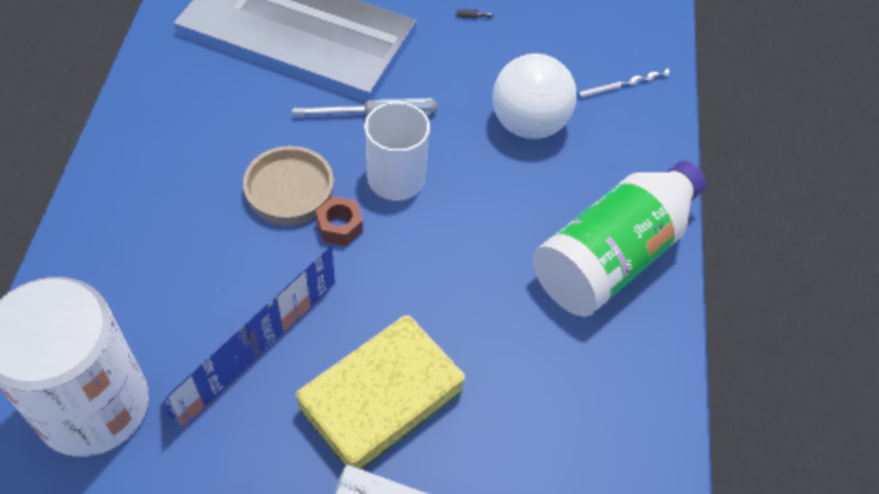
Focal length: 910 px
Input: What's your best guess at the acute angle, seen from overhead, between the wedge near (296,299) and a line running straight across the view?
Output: about 51 deg
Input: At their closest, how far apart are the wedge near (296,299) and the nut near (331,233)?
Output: about 22 millimetres
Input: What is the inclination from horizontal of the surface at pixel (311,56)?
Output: about 0 deg
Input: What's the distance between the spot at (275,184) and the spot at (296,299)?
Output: about 122 millimetres
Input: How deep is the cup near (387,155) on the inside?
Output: about 57 millimetres
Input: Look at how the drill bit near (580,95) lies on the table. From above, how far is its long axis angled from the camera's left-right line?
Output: about 21 deg
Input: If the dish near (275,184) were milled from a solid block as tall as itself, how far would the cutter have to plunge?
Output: about 11 millimetres
